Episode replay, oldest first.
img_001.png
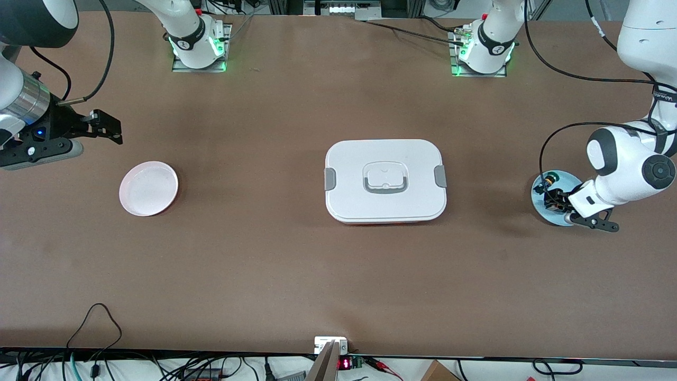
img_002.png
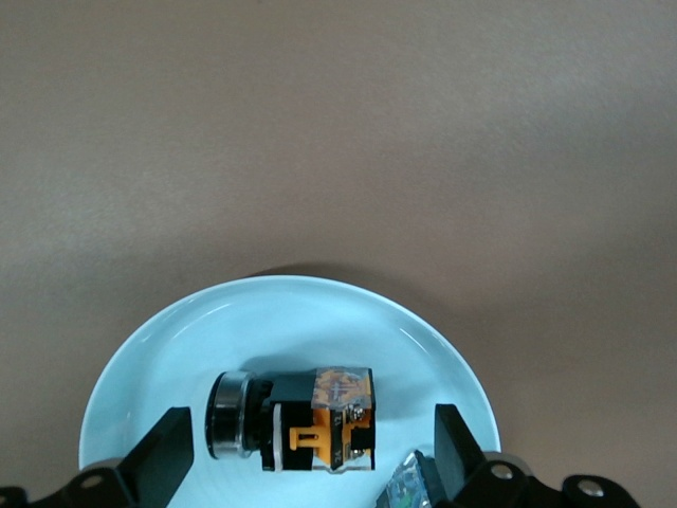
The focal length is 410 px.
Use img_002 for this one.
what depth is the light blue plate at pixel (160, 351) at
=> Its depth is about 188 millimetres.
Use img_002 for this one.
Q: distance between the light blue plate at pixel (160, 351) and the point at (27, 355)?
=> Close to 65 millimetres.
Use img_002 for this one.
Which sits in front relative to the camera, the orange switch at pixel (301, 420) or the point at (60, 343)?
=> Should be the orange switch at pixel (301, 420).
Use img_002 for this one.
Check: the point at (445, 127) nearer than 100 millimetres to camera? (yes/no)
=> no
